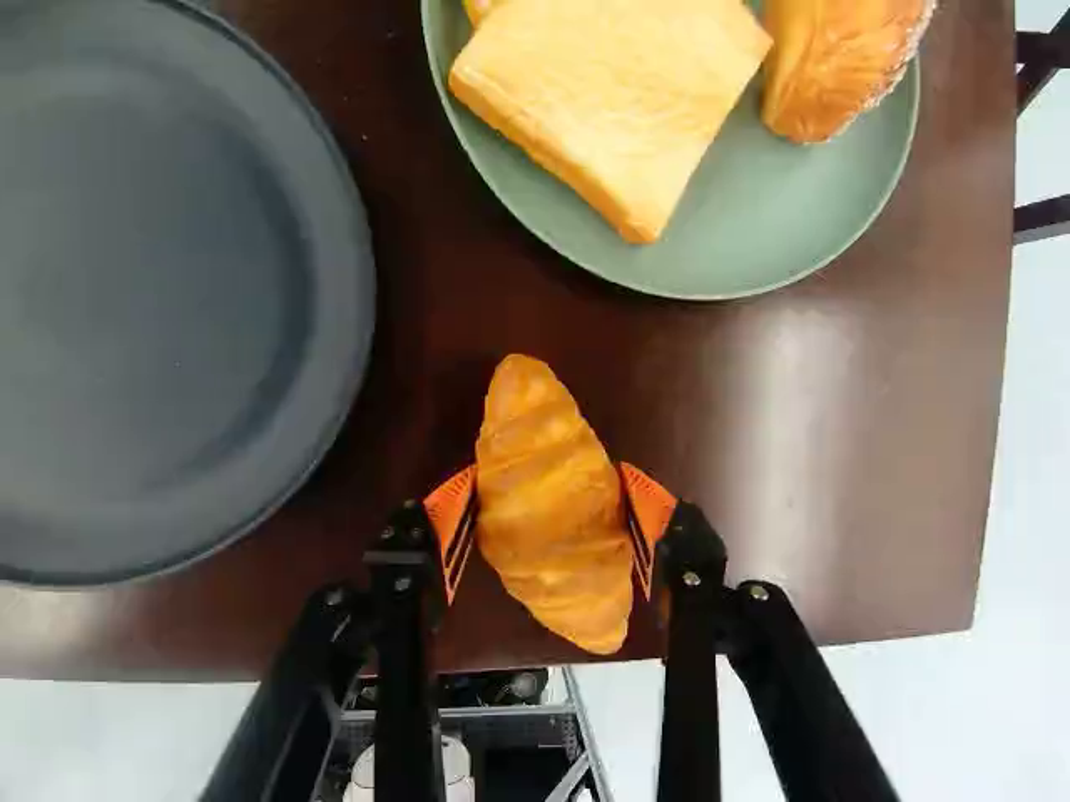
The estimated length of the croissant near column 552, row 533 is 4.2 inches.
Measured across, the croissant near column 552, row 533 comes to 2.2 inches.
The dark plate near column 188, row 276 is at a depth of 6.7 inches.
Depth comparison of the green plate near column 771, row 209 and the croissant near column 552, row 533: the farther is the green plate.
